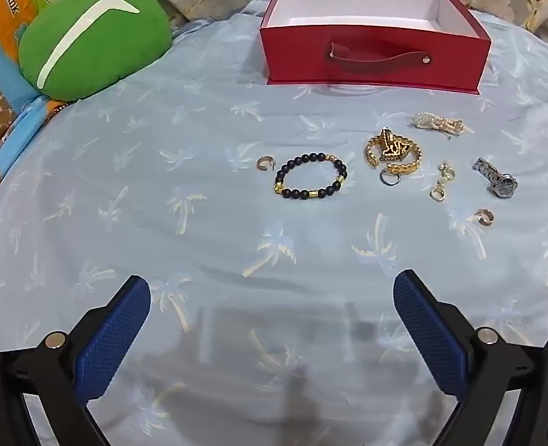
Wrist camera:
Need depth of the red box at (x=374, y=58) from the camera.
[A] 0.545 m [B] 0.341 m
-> [B] 0.341 m
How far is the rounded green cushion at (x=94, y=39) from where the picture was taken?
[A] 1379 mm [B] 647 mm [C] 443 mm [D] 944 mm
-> [C] 443 mm
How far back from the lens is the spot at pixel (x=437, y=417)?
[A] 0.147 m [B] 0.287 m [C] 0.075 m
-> [A] 0.147 m
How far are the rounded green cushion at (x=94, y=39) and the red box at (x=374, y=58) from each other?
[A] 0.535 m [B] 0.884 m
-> [A] 0.535 m
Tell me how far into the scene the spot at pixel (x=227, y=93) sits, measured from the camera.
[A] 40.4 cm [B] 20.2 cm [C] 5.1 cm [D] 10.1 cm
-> [A] 40.4 cm
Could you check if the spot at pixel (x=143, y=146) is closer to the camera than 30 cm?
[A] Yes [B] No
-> [B] No
